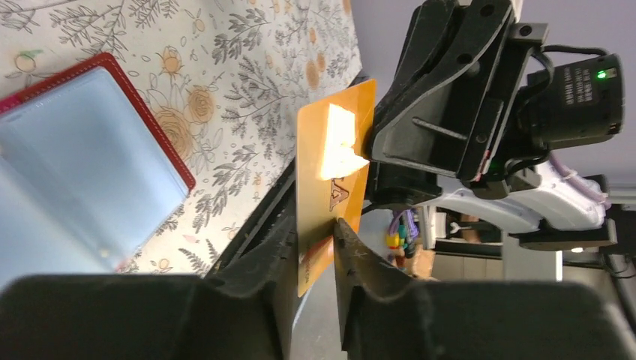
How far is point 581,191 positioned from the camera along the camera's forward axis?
0.386 metres

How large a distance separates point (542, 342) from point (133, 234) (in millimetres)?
215

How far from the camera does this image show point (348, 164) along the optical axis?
0.135 m

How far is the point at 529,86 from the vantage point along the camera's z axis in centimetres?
23.5

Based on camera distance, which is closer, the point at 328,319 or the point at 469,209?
the point at 469,209

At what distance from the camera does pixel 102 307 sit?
0.105ft

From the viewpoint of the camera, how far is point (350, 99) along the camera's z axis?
0.389 feet

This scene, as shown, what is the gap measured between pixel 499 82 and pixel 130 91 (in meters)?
0.227

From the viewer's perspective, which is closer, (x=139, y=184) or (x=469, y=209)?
(x=139, y=184)

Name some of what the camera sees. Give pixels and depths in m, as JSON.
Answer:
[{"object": "open card holder", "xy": [75, 165], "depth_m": 0.167}]

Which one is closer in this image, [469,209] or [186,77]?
[186,77]

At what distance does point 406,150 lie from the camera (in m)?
0.166

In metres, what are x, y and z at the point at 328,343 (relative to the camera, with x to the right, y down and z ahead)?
(0.013, 0.242, 0.483)

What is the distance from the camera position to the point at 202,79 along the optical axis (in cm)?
26.0

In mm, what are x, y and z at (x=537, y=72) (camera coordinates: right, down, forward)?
(161, -82, 236)

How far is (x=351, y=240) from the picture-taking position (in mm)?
111

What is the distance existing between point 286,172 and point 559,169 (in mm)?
310

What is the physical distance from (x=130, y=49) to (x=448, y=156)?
0.210 metres
